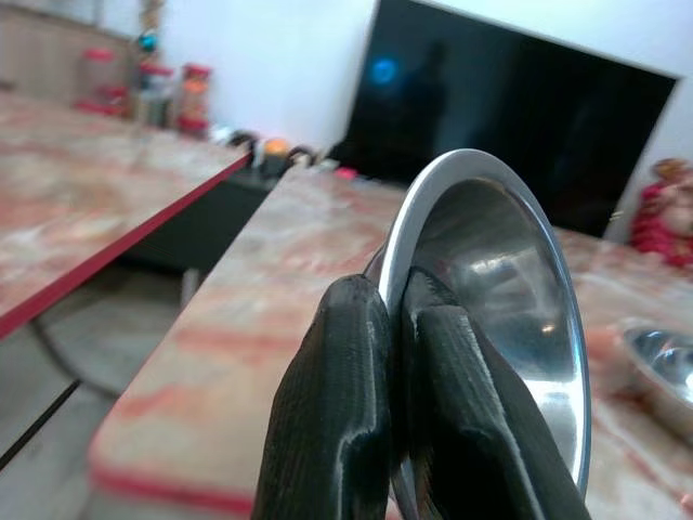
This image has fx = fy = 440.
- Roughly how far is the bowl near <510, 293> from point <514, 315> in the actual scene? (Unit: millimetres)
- approx 10 mm
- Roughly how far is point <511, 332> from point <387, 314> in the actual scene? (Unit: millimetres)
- approx 116 mm
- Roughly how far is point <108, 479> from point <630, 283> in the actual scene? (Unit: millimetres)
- approx 814 mm
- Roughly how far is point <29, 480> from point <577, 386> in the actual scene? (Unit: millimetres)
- approx 1128 mm
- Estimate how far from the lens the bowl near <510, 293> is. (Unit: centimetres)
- The depth is 17.8 cm.
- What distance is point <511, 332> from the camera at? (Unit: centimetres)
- Its depth is about 17.8 cm.
